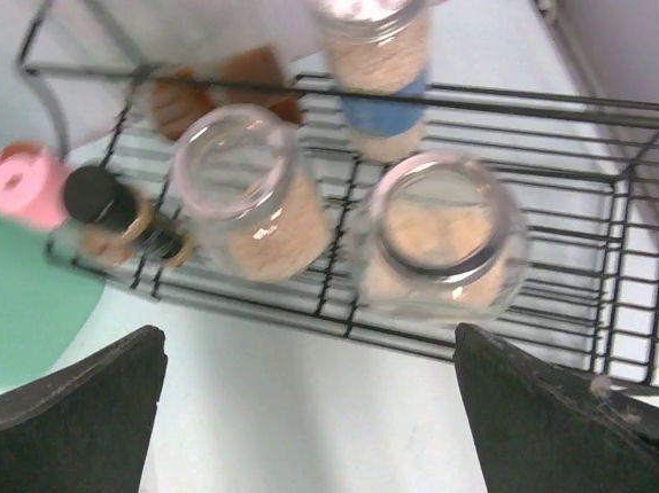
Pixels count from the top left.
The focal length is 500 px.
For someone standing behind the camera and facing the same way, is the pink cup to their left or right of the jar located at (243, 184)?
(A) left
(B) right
(A)

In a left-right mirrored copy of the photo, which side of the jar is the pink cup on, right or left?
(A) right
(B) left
(A)

